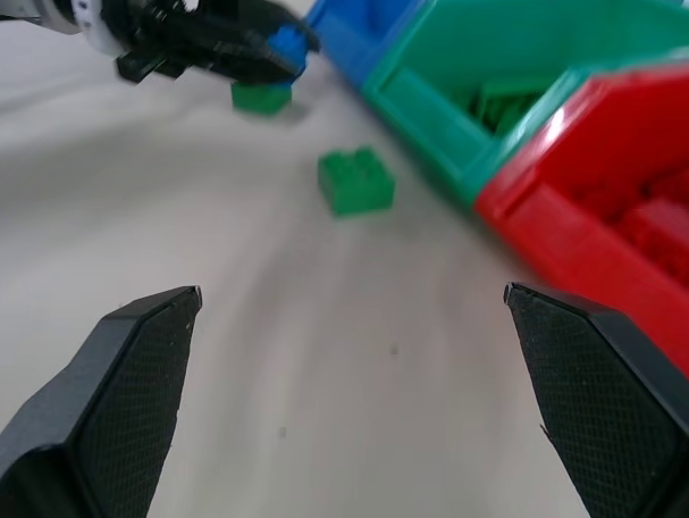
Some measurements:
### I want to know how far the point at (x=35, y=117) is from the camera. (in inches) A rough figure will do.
12 in

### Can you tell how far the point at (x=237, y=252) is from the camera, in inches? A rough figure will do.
9 in

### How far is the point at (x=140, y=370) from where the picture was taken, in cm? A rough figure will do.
7 cm

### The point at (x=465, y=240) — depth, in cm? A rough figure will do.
23 cm

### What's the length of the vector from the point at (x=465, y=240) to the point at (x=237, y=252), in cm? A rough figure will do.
11 cm

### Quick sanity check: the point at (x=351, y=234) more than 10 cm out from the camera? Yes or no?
Yes

